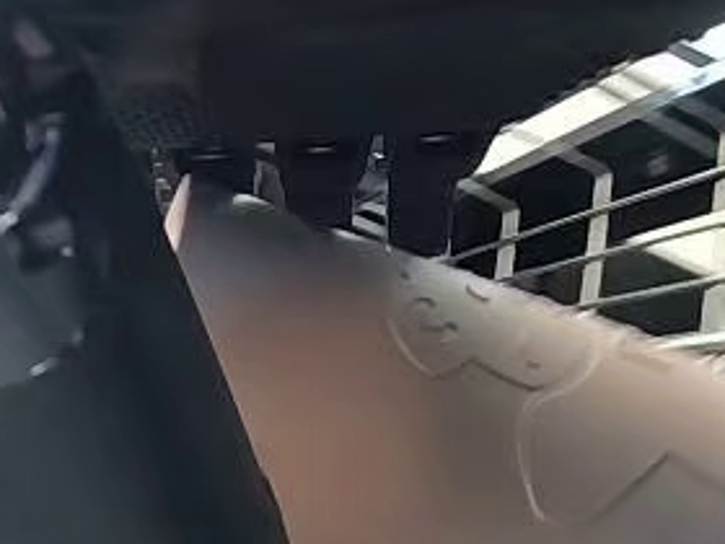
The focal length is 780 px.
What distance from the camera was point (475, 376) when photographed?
114 mm

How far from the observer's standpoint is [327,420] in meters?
0.105

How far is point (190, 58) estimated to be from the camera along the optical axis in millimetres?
59

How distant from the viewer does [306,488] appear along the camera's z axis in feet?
0.337

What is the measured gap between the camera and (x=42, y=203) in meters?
0.052

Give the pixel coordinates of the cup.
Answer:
[524,477]

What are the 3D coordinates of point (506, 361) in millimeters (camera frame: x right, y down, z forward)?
(20, 13, 118)

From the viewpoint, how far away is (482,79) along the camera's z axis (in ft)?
0.228

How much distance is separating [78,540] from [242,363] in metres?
0.045

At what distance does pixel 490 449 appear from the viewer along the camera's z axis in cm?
11.2

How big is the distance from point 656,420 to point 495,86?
0.070 metres

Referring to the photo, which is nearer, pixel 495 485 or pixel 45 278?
pixel 45 278

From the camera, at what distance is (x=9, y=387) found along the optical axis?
0.055m

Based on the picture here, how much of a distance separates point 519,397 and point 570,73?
0.057 meters

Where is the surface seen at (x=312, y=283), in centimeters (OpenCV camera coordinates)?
(-0.7, 0.2, 11.2)

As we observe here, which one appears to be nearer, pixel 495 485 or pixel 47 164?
pixel 47 164

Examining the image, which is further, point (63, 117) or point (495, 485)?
point (495, 485)
